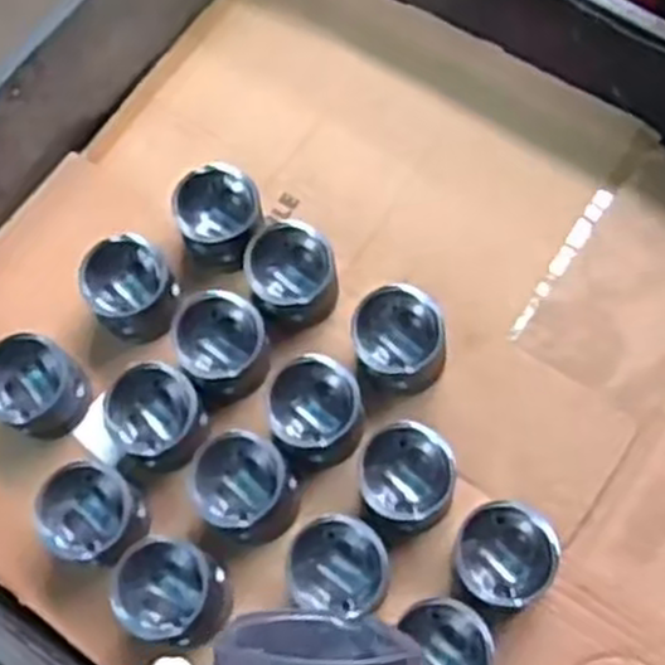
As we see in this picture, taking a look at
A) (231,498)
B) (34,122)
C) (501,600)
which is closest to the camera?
(501,600)

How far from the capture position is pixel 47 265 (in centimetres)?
104.3

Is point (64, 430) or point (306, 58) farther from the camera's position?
point (306, 58)

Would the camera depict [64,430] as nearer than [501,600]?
No

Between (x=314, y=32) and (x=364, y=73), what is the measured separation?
7.5cm

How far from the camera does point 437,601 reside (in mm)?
823

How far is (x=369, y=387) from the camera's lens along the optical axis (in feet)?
3.17

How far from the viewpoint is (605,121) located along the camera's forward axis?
3.426 feet

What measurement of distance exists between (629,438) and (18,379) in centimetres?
57.3

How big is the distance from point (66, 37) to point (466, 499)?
23.31 inches

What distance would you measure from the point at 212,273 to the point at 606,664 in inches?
20.36

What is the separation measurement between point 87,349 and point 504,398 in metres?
0.42

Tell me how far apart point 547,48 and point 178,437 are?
2.948 ft

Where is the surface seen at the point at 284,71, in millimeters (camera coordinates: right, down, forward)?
(-54, -289, 1098)

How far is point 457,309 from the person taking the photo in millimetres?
1023

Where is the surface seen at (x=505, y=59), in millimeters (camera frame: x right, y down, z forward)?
(189, -298, 1081)

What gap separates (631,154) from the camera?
1022 mm

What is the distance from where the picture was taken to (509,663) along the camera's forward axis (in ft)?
2.85

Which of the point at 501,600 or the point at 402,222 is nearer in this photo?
the point at 501,600

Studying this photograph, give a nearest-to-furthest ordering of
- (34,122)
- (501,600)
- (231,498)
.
(501,600) < (231,498) < (34,122)

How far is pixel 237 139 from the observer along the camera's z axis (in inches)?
42.56

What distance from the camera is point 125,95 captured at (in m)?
1.08

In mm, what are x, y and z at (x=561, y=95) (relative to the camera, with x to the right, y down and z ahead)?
(245, -255, 1063)
